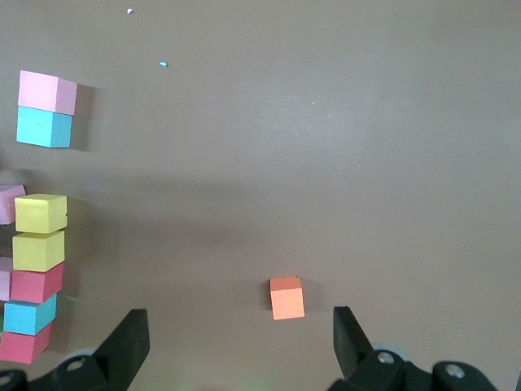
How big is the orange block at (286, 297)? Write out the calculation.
True span ~ 7.9 cm
Edges: (284, 277), (289, 319)
Span in the image = sqrt((289 - 284)**2 + (319 - 277)**2) = 42 px
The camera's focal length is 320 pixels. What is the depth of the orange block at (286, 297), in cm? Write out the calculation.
Depth = focal length * true span / span in the image = 320 * 7.9 / 42 = 60.2 cm
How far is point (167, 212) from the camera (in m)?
0.63
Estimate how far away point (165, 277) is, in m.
0.65
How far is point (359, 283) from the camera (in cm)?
65.5
